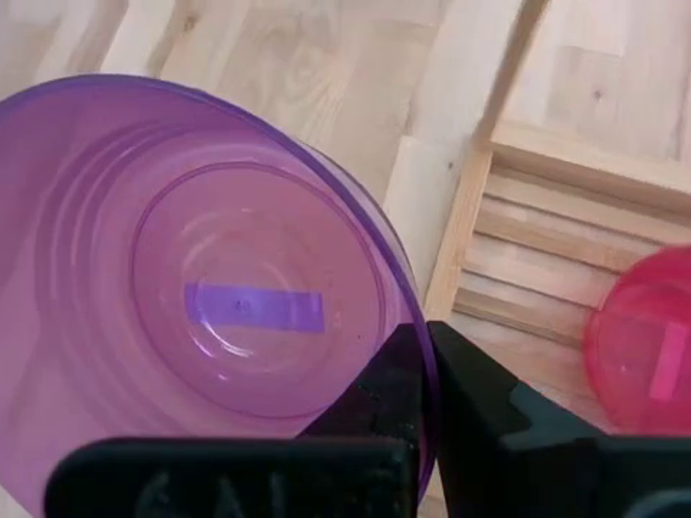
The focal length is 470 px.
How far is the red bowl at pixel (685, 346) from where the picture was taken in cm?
26.7 centimeters
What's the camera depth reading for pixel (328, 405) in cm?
13.2 centimeters
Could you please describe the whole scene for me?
A black gripper is holding a translucent purple, round container by its rim, close to the camera. Beneath it is a pale wooden surface, with a slatted wooden rack or tray on the right. A translucent pinkish-red round container sits on the slats at the right edge of the view.
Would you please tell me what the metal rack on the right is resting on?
The rack on the right looks wooden rather than metal, and it rests on a pale wooden surface.
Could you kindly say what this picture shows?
It shows a black gripper at the rim of a see-through purple container, above a light wood surface with a slatted wooden frame and a pinkish-red container nearby.
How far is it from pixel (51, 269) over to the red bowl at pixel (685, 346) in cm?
32.1 centimeters
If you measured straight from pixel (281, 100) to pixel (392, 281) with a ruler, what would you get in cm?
25.7 centimeters
